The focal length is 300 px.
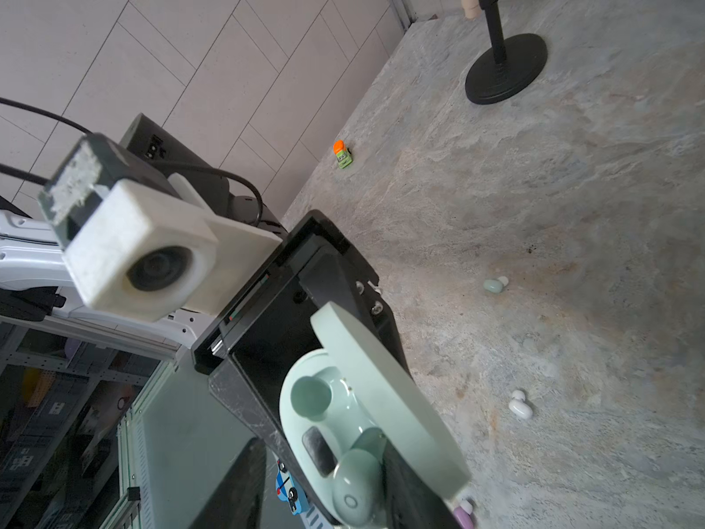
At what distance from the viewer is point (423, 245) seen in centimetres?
48.9

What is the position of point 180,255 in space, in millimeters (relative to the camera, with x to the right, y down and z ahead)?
(-55, -3, 89)

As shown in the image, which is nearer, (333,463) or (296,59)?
(333,463)

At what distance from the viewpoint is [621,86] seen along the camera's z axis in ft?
1.43

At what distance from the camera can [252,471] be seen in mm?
72

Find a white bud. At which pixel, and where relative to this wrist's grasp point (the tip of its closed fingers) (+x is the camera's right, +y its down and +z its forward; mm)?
(520,408), offset (186, 85, 234)

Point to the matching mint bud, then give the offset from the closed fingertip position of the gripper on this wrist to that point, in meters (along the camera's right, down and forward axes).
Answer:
(493, 284), offset (0.186, -0.030, 0.305)

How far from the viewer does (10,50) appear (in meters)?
0.43

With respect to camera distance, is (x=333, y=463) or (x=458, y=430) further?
(x=458, y=430)

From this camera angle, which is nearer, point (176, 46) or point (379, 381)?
point (379, 381)

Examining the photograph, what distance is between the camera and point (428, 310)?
43.9 centimetres

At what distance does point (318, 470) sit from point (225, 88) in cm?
73.0

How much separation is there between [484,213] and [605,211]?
0.13m

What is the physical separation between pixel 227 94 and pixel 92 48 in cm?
23.2

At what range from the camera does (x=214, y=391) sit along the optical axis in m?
0.13

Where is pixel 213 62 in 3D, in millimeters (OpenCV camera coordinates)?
(-288, -385, 605)

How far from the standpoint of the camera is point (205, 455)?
21.38 inches

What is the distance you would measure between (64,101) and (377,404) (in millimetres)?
729

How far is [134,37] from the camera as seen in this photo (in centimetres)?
51.8
